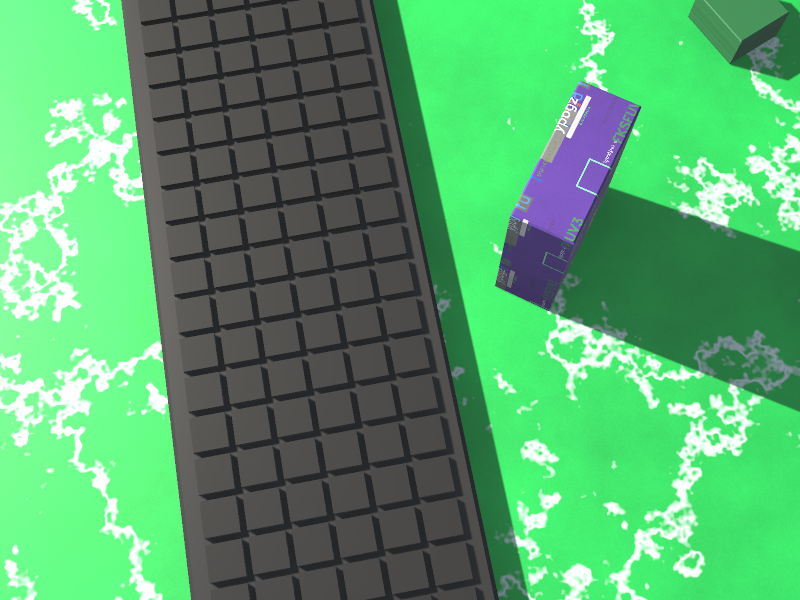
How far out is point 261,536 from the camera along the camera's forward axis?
0.45 metres

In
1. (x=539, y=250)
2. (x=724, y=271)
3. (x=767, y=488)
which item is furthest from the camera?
(x=724, y=271)

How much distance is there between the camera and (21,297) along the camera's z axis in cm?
50.6

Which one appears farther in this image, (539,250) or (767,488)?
(767,488)

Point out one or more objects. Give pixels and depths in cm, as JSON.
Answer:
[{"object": "box", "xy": [564, 194], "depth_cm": 42.6}]

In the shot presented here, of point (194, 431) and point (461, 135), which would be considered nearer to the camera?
point (194, 431)

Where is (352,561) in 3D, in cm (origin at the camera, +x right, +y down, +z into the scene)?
(-2.1, 11.3, 44.9)

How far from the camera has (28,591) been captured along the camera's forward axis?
1.512 ft

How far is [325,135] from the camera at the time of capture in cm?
51.4

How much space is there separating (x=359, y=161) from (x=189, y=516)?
186mm

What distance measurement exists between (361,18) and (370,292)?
152 mm

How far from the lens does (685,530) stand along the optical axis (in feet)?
1.53

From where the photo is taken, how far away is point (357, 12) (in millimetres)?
537

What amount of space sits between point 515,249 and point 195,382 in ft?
0.51

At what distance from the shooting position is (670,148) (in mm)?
528

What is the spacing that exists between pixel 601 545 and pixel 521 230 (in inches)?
5.81

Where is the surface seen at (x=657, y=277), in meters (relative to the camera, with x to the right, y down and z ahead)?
(0.125, -0.011, 0.505)

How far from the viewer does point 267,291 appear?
19.19 inches
